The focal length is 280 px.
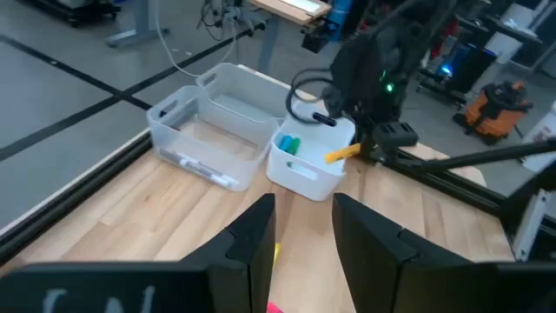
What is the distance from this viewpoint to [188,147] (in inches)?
17.39

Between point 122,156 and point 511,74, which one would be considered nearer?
point 122,156

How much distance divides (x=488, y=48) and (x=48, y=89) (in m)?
4.301

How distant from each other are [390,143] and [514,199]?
45.2 cm

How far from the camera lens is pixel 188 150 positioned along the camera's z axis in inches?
17.62

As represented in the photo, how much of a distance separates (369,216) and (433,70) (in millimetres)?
4137

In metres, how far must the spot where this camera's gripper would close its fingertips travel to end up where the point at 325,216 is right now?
0.402

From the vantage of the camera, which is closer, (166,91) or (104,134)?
(104,134)

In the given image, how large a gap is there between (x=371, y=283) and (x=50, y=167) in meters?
1.719

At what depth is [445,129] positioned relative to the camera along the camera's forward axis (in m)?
2.954

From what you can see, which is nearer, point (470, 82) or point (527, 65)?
point (470, 82)

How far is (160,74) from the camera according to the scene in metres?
2.224

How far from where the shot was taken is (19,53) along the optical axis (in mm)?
1913

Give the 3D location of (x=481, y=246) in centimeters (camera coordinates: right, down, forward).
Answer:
(40.1, 17.4, 55.5)

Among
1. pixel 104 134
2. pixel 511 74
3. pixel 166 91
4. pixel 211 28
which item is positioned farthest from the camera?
pixel 511 74

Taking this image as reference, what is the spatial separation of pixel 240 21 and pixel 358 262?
3669 millimetres

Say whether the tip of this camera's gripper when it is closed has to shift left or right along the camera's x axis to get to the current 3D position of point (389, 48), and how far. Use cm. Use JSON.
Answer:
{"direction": "right", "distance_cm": 11.3}

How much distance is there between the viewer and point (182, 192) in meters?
0.447

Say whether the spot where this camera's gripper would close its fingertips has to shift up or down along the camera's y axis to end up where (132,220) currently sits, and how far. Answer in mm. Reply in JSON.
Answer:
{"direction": "down", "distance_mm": 66}

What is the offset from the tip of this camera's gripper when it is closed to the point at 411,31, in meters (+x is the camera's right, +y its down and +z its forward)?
(0.143, -0.167, 0.216)

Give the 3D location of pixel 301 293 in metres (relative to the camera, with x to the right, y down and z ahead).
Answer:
(0.030, 0.183, 0.382)

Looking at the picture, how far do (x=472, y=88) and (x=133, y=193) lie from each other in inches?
162.91

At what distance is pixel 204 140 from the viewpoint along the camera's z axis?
21.47 inches

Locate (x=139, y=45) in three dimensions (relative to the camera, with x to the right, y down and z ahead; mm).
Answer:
(-1240, -997, 2458)

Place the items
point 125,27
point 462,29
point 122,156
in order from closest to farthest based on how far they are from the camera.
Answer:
point 122,156, point 125,27, point 462,29

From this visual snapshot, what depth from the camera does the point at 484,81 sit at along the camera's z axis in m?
3.461

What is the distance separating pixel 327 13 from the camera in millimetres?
2079
